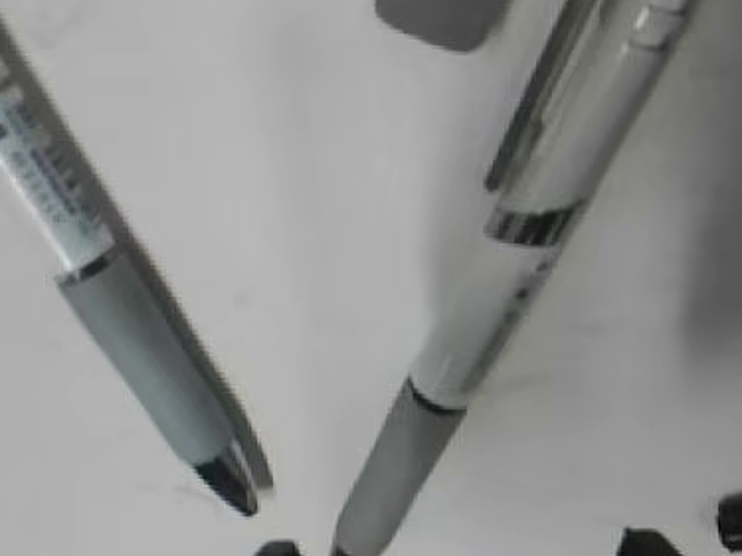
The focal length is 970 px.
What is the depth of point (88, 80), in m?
0.141
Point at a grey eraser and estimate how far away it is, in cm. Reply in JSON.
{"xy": [444, 0], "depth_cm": 12.0}
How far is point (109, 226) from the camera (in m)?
0.153
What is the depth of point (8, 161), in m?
0.139
